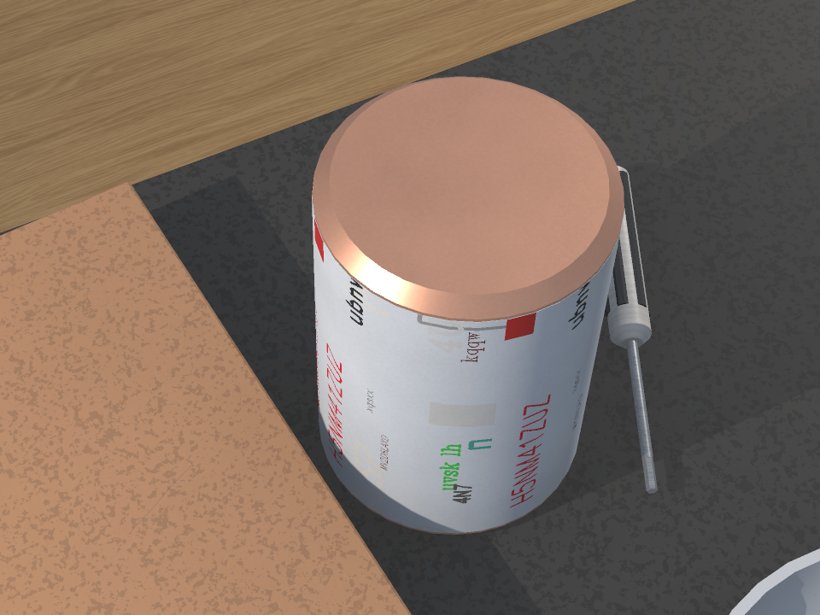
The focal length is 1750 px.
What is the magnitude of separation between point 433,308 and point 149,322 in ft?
0.386

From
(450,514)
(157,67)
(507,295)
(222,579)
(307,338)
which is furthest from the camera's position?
(157,67)

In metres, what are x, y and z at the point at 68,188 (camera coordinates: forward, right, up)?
(1.705, -0.332, 0.116)

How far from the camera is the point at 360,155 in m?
0.416

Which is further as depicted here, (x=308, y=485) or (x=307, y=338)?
(x=307, y=338)

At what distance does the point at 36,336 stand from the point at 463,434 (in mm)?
126

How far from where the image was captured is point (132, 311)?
1.591 feet

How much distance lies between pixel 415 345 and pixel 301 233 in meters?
0.143

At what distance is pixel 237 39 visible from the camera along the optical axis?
1.826 meters

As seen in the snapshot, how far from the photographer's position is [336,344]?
43.2 centimetres

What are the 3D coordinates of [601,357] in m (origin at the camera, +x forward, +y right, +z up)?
(0.517, 0.057, -0.015)

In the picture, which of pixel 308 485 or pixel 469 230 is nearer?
pixel 469 230

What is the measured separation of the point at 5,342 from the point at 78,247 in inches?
1.45

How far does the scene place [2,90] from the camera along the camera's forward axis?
1.776 m

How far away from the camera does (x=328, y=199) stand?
16.08 inches

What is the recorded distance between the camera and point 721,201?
1.813ft

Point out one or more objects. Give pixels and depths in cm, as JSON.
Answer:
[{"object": "screwdriver", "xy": [632, 317], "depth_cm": 51.0}]

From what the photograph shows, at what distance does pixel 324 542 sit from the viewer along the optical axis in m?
0.445
